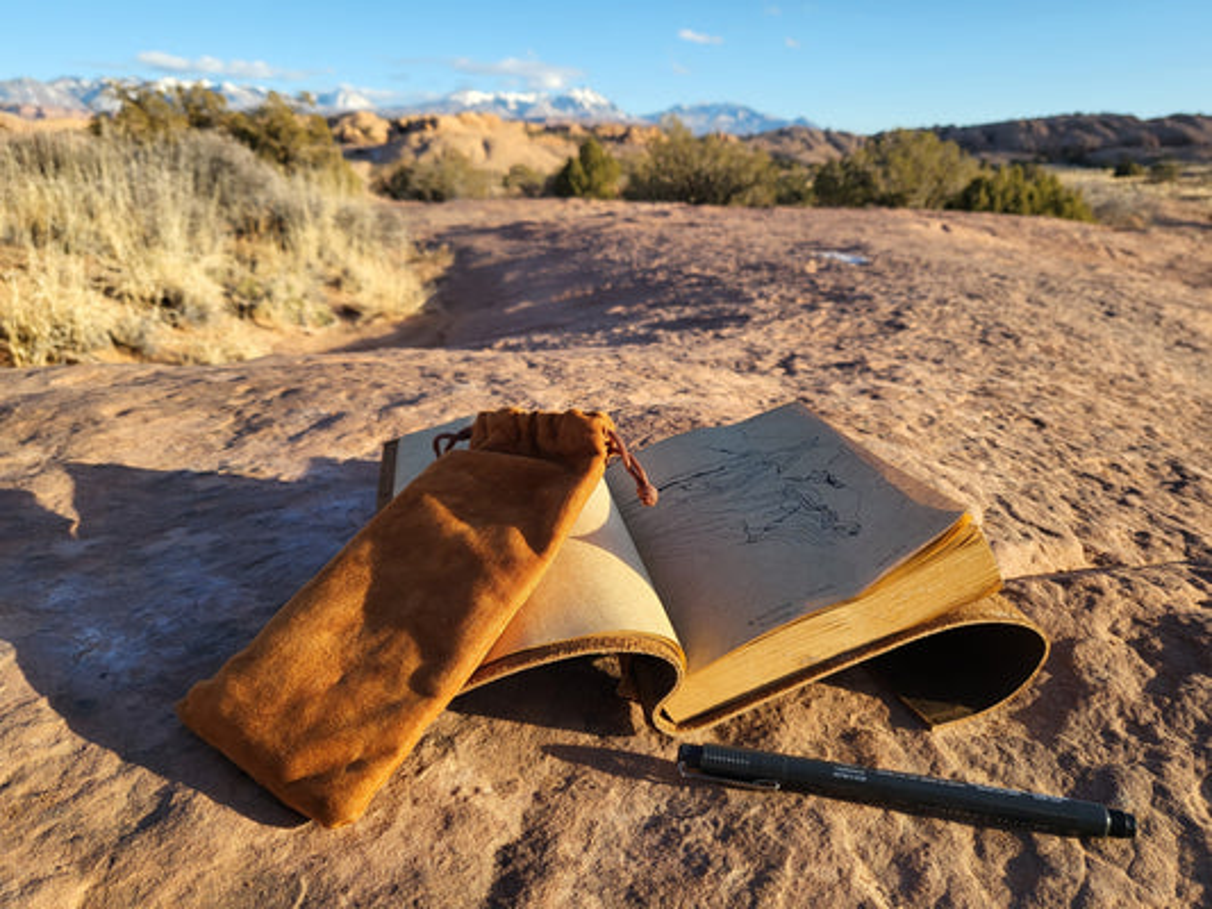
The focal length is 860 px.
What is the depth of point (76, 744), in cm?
25.1
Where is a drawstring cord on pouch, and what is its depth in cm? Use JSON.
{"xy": [612, 451], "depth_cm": 30.0}
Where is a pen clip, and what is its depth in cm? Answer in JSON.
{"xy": [726, 780], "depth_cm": 25.7}
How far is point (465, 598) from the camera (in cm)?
25.6
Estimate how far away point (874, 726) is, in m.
0.287
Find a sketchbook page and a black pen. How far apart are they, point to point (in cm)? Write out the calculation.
Sketchbook page: pixel (771, 528), depth ~ 30.6 cm
Black pen: pixel (901, 791), depth ~ 25.0 cm
Gap across the image ~ 7.7 cm
Depth gap = 30.6 - 25.0 = 5.6 cm
Distance = sqrt(gap across the image**2 + depth gap**2) = sqrt(7.7**2 + 5.6**2) = 9.5 cm
